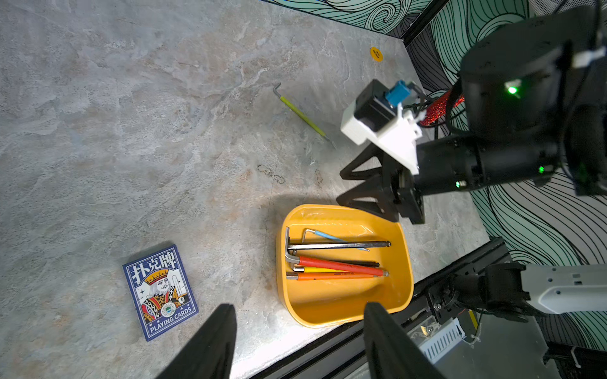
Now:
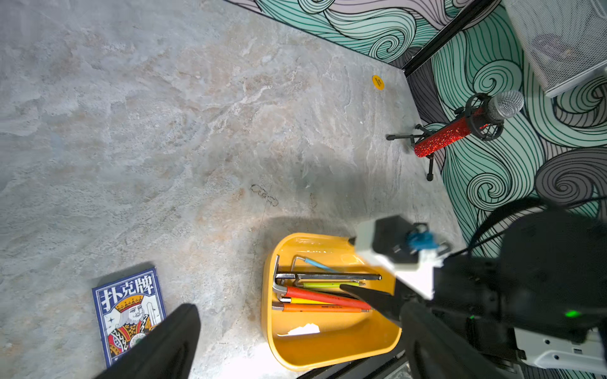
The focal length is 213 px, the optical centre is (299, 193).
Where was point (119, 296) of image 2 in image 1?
[146, 270]
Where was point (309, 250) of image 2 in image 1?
[318, 223]
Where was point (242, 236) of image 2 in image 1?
[252, 213]
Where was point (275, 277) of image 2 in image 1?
[287, 248]
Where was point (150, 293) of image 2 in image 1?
[173, 267]
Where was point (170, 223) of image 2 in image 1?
[185, 205]
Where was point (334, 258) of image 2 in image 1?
[343, 229]
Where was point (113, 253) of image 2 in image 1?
[137, 235]
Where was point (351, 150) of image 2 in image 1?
hidden
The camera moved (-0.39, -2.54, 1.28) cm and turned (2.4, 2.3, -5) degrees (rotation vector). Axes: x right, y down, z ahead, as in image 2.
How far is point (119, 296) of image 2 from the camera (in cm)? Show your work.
Same point in image 1: (146, 270)
Lens distortion: small, but non-square pixels can throw off triangulation
Depth by eye ~ 24.1 cm
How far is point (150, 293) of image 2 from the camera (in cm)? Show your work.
Same point in image 1: (173, 267)
Lens distortion: small
Corrected for the turn = (173, 267) rotated by (-2.4, -2.3, 5) degrees = (152, 267)
Parallax in y = 267 - 293 = -26 px
Pixels from centre = 267 - 193 = 74 px
Depth = (focal length * move down - pixels from centre * move ahead) / parallax = (213 * (-2.54) - 74 * 1.28) / (-26) = (-541.02 - 94.72) / (-26) = -635.74 / (-26) = 24.5 cm
